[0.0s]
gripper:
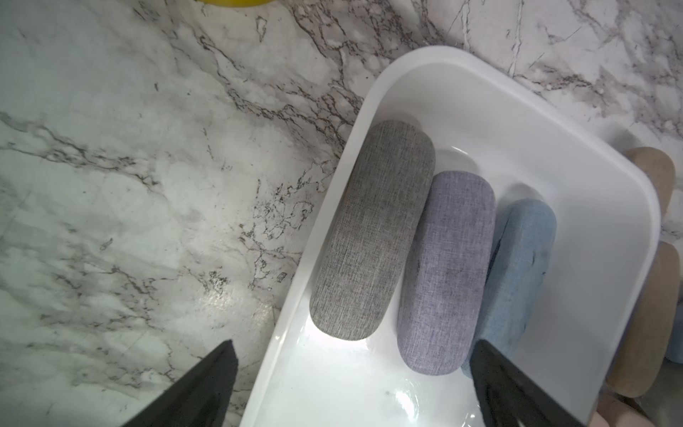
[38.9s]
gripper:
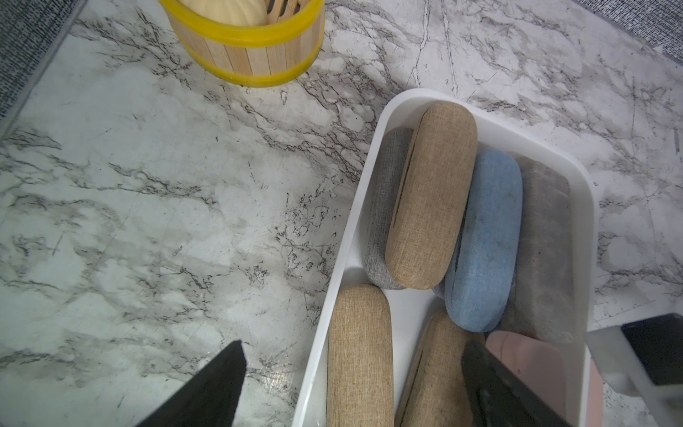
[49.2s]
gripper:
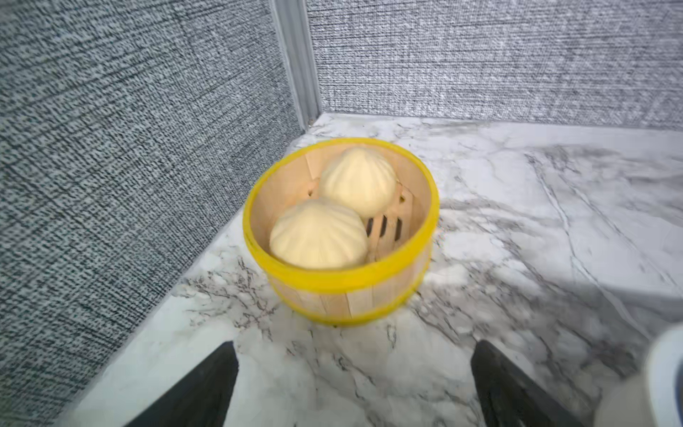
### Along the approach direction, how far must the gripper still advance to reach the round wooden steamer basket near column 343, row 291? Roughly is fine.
5 centimetres

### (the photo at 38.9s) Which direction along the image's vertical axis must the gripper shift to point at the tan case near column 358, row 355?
Down

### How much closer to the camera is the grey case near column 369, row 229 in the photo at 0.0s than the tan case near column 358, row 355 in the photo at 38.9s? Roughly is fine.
4 centimetres

